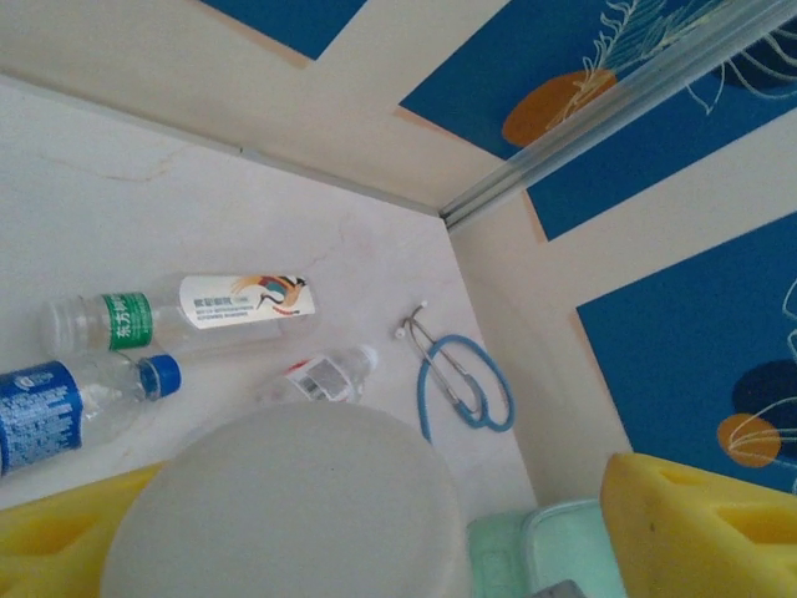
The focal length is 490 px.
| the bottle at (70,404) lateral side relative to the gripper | left |
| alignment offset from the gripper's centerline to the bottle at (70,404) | left 8 in, then down 4 in |
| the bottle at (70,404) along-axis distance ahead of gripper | 6 in |
